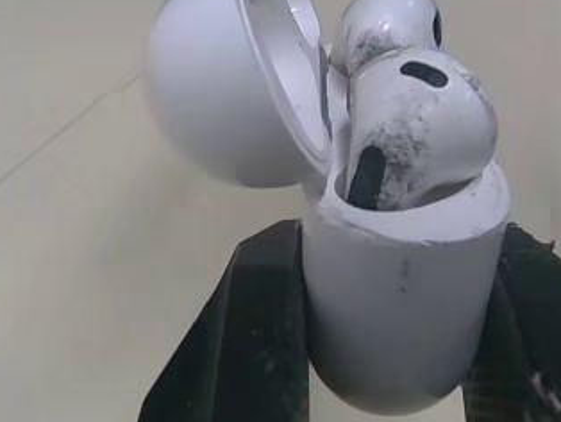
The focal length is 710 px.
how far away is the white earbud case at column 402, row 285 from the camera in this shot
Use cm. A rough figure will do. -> Approx. 7 cm.
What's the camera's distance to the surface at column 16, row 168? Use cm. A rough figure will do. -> Approx. 33 cm.
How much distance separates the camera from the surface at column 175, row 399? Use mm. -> Approx. 64 mm.
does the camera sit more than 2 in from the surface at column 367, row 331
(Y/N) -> Y.
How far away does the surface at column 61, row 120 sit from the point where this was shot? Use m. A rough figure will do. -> Approx. 0.37 m.
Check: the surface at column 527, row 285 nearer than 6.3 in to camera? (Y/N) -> Y.
